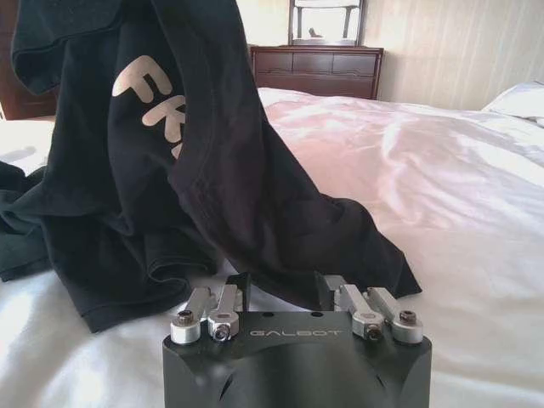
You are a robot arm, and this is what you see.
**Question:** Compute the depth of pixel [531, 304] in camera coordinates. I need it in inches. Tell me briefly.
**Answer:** It's 9.6 in away.

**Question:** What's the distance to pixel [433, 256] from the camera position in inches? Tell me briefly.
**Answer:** I'd estimate 12.3 in.

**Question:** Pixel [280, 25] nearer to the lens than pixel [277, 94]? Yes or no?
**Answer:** No

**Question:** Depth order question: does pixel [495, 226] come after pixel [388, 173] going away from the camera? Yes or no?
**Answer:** No

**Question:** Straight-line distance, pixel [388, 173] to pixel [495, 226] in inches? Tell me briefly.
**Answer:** About 7.1 in.

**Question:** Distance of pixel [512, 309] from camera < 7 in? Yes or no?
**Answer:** No

